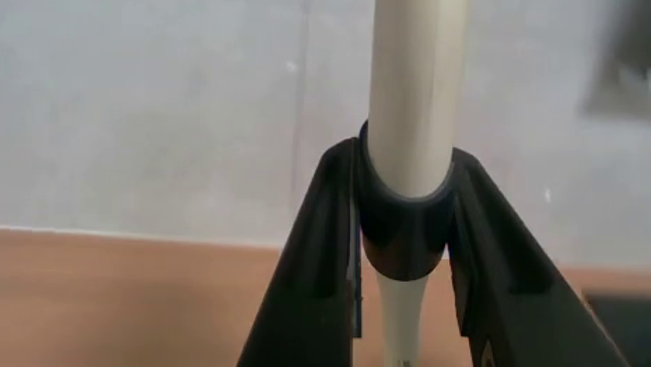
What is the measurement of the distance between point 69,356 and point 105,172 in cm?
29.0

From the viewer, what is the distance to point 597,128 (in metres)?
0.691

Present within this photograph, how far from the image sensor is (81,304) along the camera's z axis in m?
0.623

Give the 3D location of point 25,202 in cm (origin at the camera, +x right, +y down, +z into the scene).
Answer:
(-48.0, 3.0, 76.7)

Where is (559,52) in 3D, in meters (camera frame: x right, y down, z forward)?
(0.345, -0.194, 0.632)

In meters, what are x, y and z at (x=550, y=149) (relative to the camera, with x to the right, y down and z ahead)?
(0.382, -0.059, 0.732)

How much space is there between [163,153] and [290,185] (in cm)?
20.3

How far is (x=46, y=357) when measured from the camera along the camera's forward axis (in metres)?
0.555

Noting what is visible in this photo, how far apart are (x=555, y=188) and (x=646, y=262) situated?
324 mm

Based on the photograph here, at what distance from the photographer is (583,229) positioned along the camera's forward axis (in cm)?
82.1

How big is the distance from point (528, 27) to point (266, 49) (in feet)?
1.219

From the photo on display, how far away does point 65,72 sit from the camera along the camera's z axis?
0.650 meters

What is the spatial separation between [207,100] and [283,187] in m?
0.184

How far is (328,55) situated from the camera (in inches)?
25.25

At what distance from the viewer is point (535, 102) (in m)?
0.683

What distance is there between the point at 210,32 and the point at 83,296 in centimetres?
39.4

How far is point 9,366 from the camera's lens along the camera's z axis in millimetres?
541

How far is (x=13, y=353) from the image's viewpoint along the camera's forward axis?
55.4 cm
